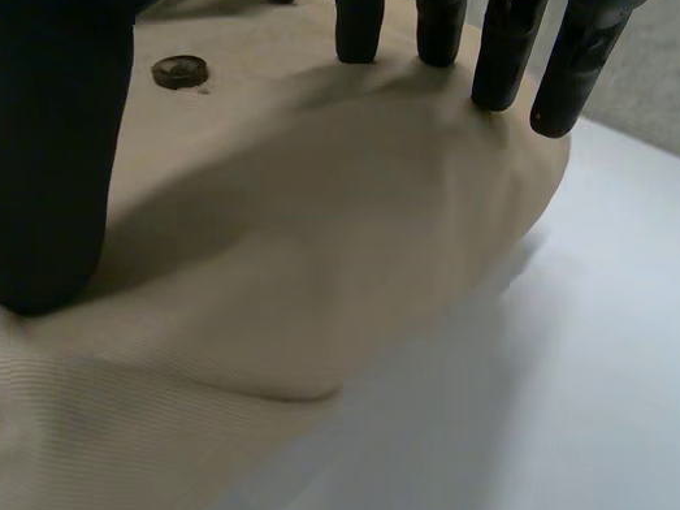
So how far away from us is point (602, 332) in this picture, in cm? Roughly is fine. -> Roughly 33 cm.
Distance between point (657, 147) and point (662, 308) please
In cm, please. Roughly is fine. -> Roughly 24 cm.
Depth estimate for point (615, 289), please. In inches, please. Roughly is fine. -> Roughly 14 in.
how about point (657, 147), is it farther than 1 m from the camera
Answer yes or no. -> No.
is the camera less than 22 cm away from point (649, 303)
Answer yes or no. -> No.
